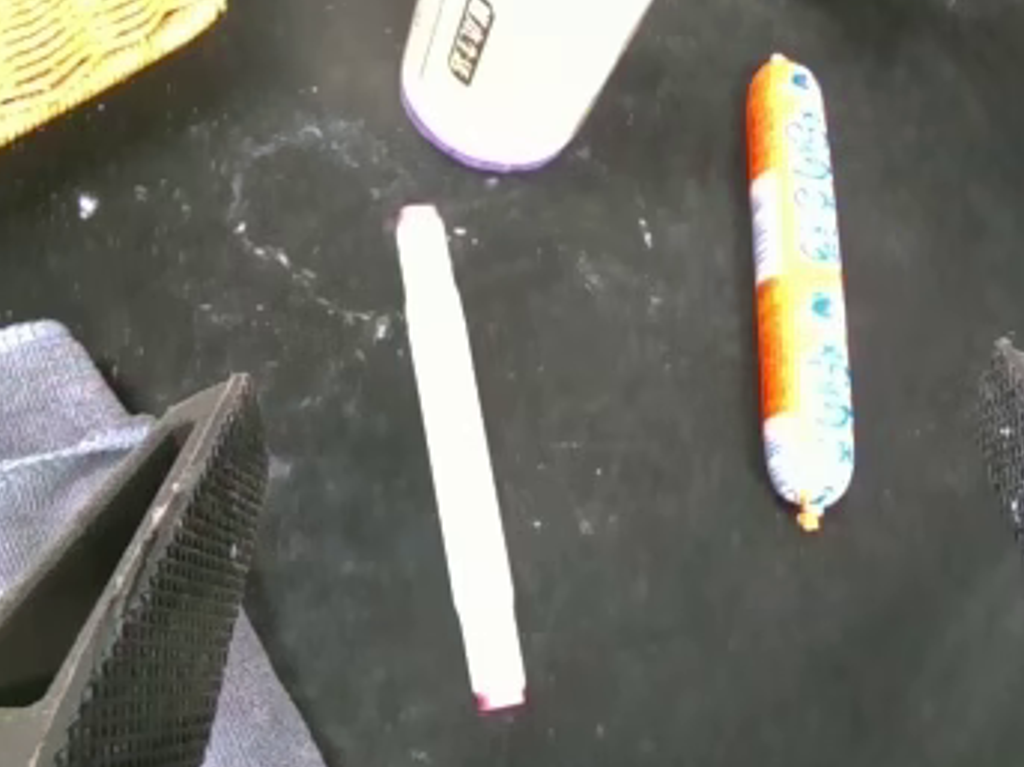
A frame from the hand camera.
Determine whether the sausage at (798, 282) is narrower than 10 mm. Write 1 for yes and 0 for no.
0

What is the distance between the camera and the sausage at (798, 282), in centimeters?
about 31.8 cm

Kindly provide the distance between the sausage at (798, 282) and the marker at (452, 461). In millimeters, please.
about 130 mm

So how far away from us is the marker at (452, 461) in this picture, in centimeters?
about 28.1 cm

